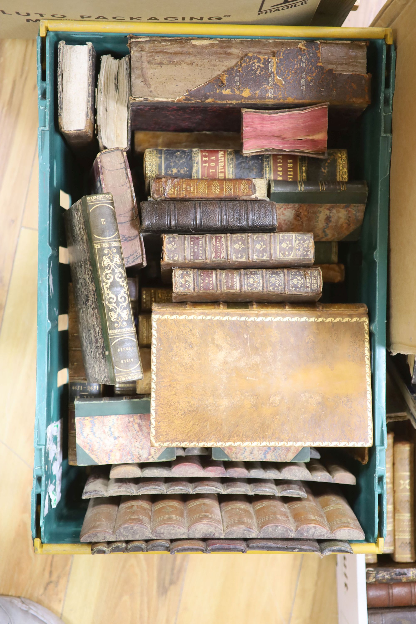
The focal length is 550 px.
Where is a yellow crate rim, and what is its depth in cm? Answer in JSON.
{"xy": [211, 29], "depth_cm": 62.0}
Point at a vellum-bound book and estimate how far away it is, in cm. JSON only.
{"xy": [261, 377], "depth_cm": 62.1}
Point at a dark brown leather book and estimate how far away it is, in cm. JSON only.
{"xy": [238, 80], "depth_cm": 61.6}
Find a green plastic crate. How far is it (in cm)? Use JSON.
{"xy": [58, 273], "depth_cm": 67.1}
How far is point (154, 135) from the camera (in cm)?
68.1
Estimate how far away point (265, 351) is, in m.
0.621
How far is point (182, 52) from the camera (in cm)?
61.4
